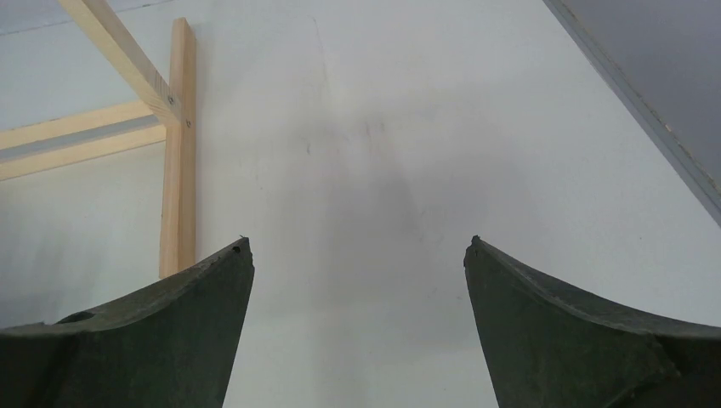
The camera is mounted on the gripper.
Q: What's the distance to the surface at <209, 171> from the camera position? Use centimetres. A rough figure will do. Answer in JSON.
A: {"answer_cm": 28}
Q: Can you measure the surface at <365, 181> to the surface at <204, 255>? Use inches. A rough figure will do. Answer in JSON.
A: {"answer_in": 5}
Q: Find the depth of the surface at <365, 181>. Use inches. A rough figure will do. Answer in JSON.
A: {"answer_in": 10}
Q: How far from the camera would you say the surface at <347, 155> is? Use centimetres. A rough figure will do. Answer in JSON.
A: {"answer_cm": 28}
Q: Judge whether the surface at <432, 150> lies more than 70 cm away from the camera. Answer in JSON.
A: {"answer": false}
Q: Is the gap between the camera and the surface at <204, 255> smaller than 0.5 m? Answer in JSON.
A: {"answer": true}
